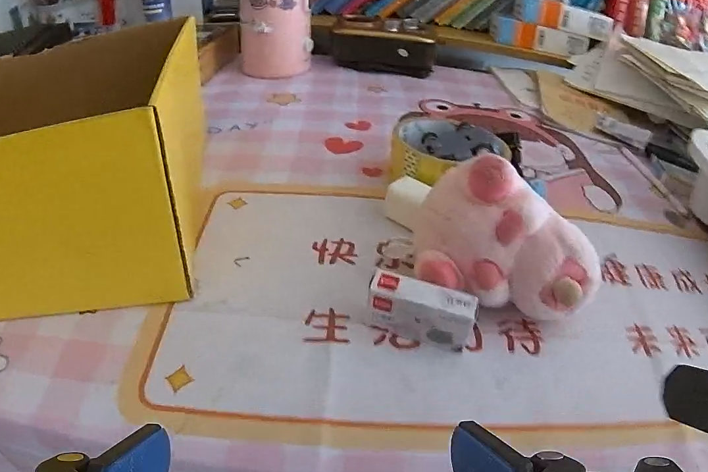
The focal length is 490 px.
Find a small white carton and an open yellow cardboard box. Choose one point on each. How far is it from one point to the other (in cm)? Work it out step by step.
Small white carton: at (422, 308), depth ≈ 23.2 cm
Open yellow cardboard box: at (16, 212), depth ≈ 20.5 cm
Gap across the image ≈ 20.2 cm
Depth gap = 23.2 - 20.5 = 2.7 cm
Straight-line distance = √(gap across the image² + depth gap²) = √(20.2² + 2.7²) = 20.4 cm
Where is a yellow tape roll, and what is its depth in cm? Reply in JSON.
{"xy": [443, 150], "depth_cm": 32.5}
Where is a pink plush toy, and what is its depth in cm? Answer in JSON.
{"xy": [503, 239], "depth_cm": 22.4}
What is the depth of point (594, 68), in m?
0.530
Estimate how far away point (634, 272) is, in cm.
29.4
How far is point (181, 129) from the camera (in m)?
0.258
